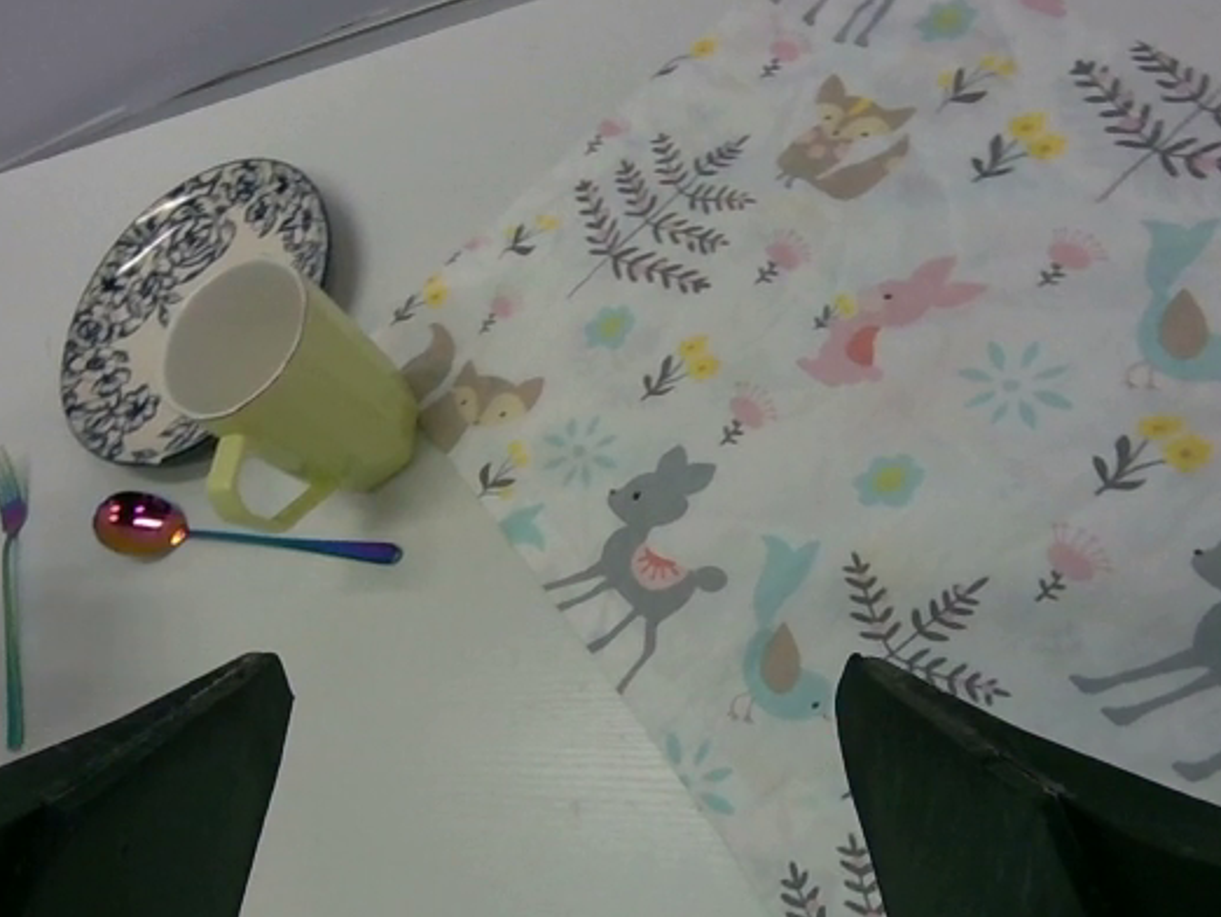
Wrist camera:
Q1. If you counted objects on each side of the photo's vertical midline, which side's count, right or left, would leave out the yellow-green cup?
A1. Right.

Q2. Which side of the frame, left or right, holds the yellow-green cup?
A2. Left.

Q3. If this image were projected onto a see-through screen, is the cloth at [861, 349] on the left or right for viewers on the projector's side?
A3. Right.

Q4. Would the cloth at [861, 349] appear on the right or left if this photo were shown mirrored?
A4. Left.

